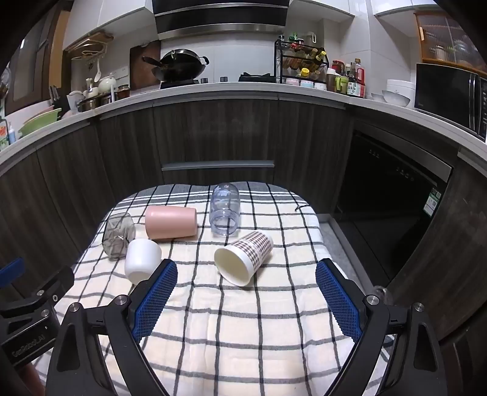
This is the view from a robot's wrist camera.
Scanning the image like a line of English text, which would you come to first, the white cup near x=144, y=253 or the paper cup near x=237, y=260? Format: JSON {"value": "the white cup"}
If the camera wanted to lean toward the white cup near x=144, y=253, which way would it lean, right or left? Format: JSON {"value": "left"}
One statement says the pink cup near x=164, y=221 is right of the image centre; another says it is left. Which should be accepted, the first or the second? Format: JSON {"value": "the second"}
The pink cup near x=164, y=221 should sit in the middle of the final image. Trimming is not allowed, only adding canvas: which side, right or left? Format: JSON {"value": "left"}
